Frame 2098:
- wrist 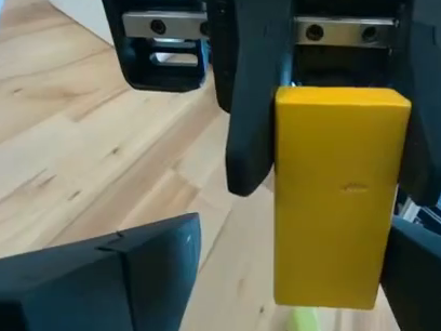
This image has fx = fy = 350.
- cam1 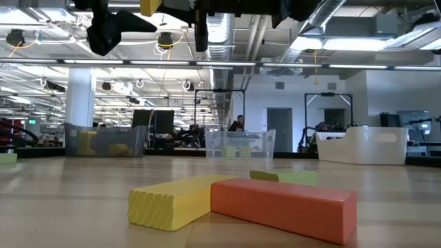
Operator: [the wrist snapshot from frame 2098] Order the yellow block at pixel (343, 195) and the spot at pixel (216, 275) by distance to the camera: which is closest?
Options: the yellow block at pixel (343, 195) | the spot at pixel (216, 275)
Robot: the yellow block at pixel (343, 195)
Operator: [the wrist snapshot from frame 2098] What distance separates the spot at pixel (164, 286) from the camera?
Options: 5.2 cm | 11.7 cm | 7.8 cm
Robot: 7.8 cm
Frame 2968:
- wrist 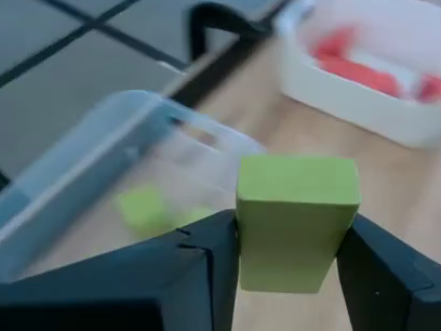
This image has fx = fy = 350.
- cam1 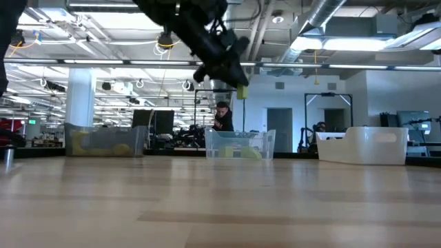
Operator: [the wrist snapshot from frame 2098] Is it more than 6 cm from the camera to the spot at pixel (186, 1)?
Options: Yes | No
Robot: Yes
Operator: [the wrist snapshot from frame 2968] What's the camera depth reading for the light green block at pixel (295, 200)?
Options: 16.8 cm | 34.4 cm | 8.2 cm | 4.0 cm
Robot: 8.2 cm
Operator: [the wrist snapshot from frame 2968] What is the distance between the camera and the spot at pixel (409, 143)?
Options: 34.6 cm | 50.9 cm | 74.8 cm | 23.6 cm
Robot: 34.6 cm
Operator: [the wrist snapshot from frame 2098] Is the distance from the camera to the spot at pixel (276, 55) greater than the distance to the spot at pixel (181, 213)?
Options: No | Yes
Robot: No
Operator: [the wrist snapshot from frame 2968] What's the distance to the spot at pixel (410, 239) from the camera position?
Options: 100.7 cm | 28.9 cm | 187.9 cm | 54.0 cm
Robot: 28.9 cm
